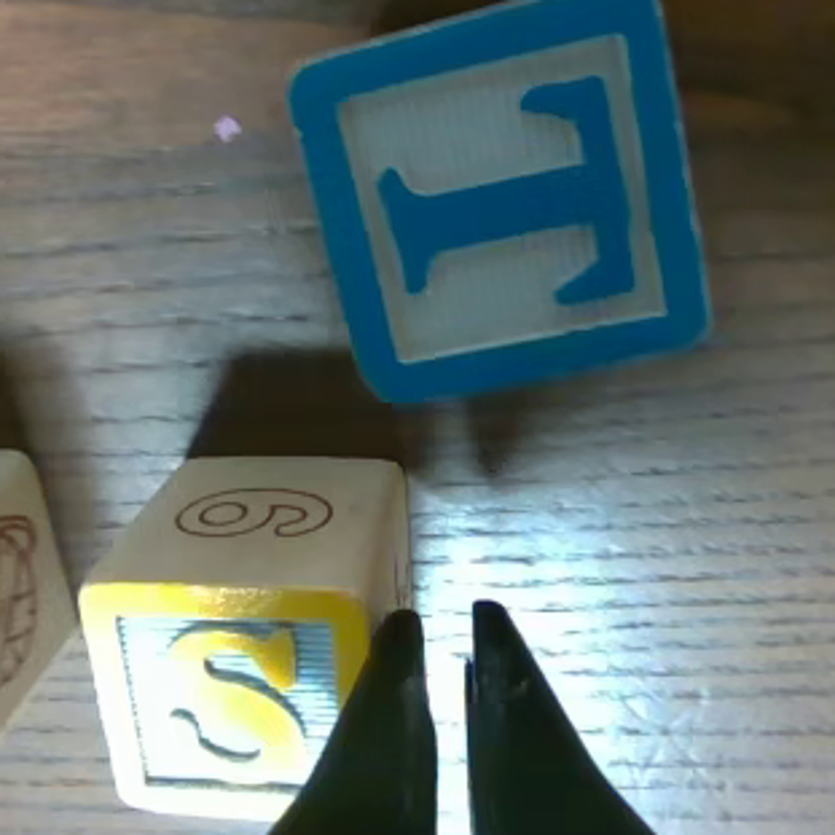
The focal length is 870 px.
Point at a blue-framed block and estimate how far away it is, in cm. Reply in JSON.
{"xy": [600, 9], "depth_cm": 6.5}
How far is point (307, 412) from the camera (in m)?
0.11
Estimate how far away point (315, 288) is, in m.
0.11
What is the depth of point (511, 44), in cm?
6.7
